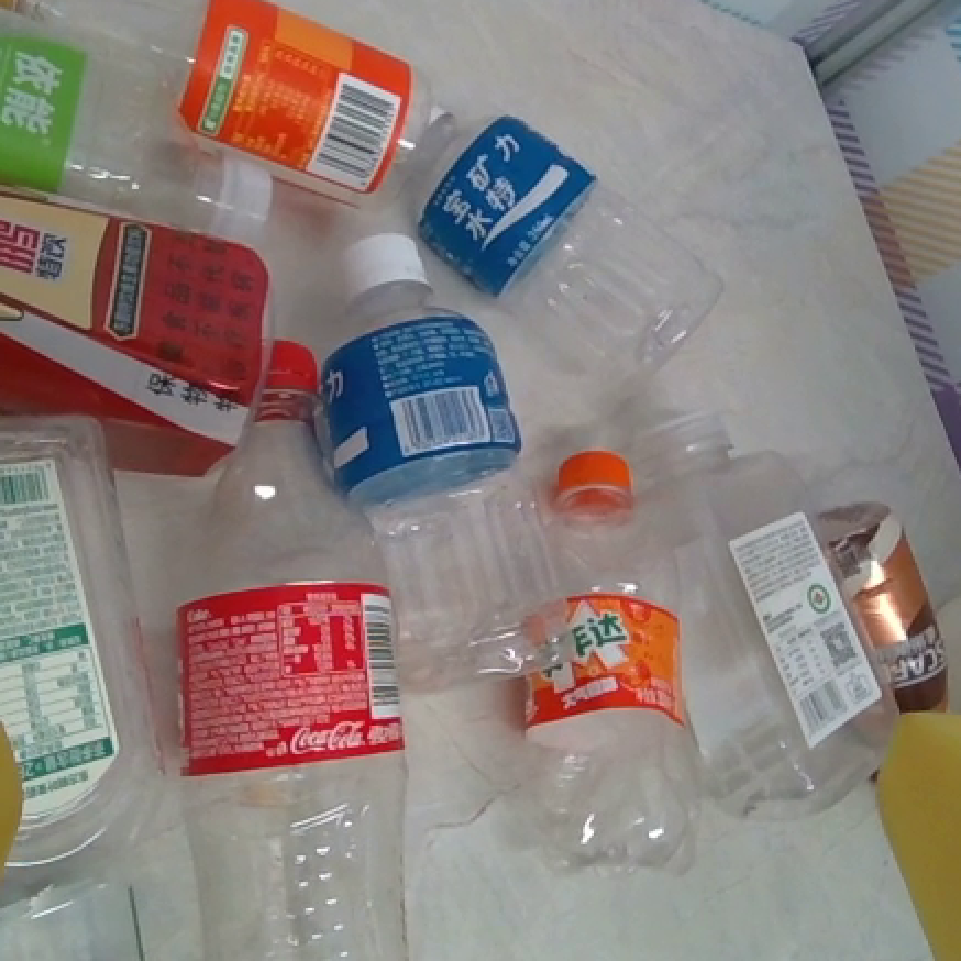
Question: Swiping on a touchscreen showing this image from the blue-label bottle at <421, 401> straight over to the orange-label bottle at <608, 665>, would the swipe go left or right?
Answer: Right

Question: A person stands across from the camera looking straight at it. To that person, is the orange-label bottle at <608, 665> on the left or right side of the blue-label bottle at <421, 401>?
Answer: Left

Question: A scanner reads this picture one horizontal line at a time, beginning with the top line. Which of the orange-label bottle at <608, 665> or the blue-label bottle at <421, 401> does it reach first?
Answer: The blue-label bottle

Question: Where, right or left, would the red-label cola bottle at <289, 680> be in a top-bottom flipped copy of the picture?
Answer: Left

